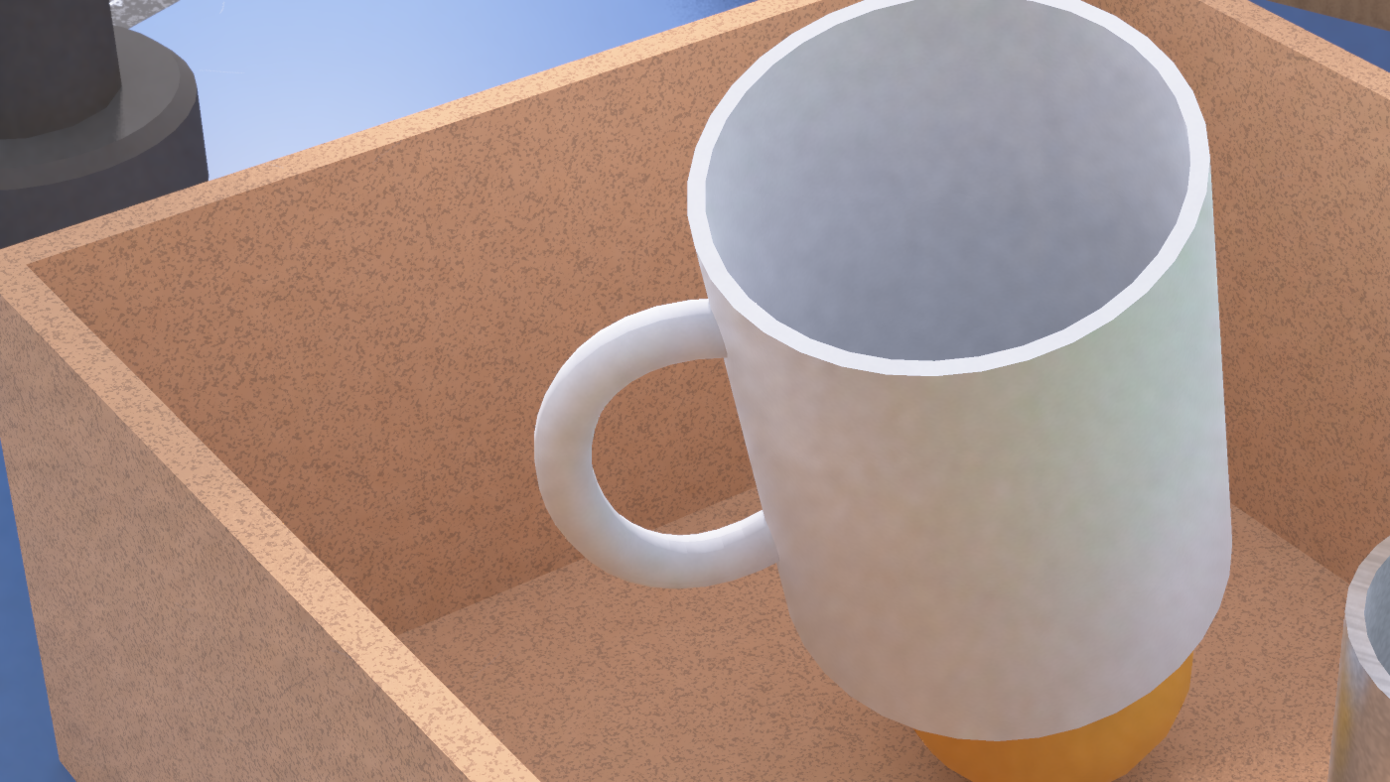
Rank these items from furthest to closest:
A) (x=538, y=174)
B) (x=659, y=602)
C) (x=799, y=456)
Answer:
(x=659, y=602) > (x=538, y=174) > (x=799, y=456)

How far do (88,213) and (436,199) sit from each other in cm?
19.9

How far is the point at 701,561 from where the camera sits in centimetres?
56.5

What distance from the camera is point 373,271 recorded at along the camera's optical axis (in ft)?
2.051

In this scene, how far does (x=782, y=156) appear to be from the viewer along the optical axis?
54.5 cm

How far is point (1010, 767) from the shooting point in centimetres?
59.6

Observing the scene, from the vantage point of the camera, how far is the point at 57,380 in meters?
0.558

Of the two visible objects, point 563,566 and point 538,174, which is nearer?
point 538,174

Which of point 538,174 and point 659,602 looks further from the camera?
point 659,602

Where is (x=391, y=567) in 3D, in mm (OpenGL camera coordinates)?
(-64, -37, -663)

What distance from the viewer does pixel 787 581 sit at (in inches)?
22.38

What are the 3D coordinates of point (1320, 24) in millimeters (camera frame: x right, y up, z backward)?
(182, 107, -909)

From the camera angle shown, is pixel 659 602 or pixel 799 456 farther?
pixel 659 602

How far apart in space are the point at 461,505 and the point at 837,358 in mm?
195

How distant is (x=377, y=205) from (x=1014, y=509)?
0.167 m

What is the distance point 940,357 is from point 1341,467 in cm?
11.0

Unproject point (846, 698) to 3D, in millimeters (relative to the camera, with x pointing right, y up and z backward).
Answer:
(31, -64, -650)

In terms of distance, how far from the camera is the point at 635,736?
64.2cm

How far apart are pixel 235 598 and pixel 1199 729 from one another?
220 mm

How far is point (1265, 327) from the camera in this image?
2.207ft

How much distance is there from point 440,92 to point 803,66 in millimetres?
368

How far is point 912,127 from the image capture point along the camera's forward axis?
21.92 inches

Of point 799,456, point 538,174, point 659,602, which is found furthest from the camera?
point 659,602
